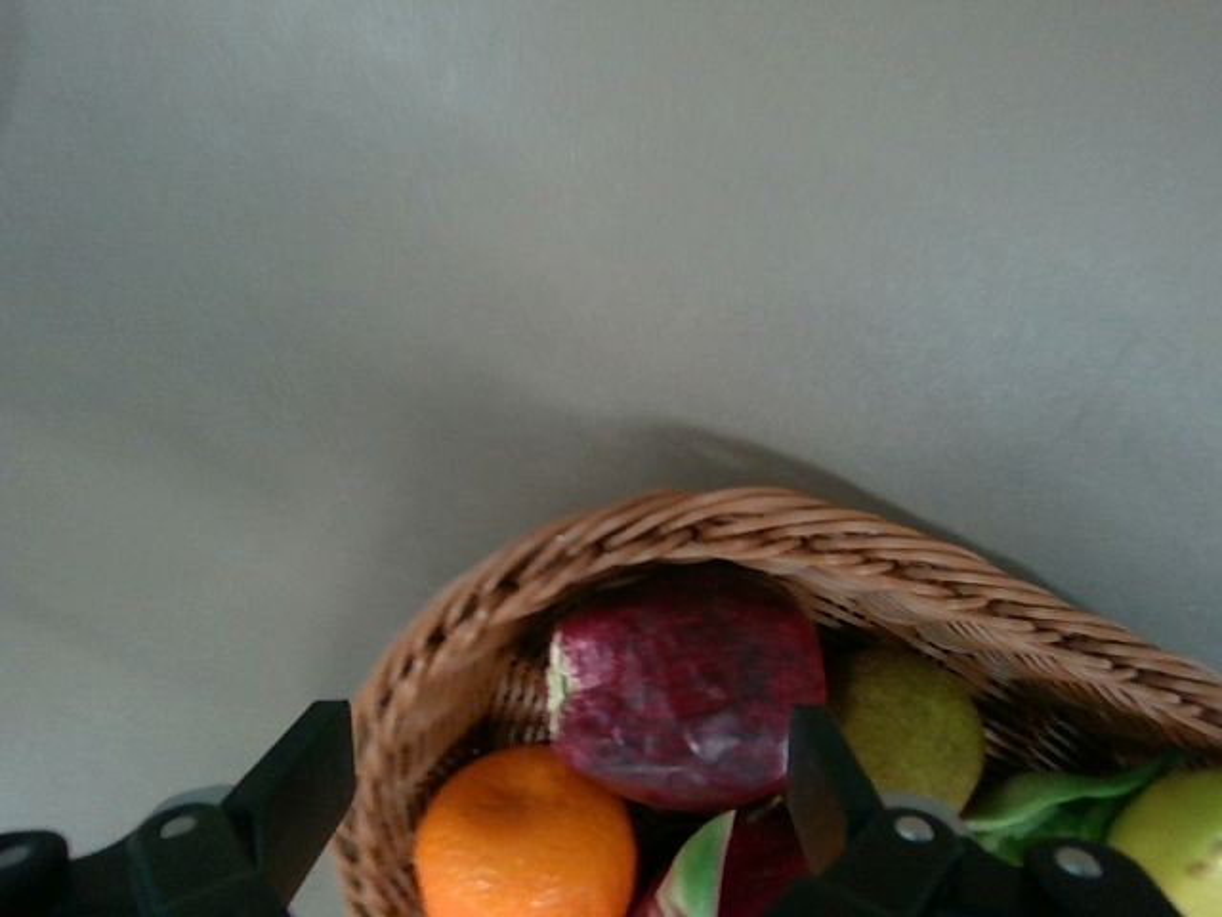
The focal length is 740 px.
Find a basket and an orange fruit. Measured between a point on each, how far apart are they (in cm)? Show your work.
Basket: at (1075, 696), depth ≈ 24.0 cm
Orange fruit: at (520, 839), depth ≈ 22.1 cm
Offset across the image ≈ 18.3 cm
Depth offset = 24.0 − 22.1 = 1.9 cm
Distance = √(offset across the image² + depth offset²) = √(18.3² + 1.9²) = 18.4 cm
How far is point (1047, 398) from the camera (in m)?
0.242
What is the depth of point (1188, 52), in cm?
21.4
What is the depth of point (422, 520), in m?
0.270
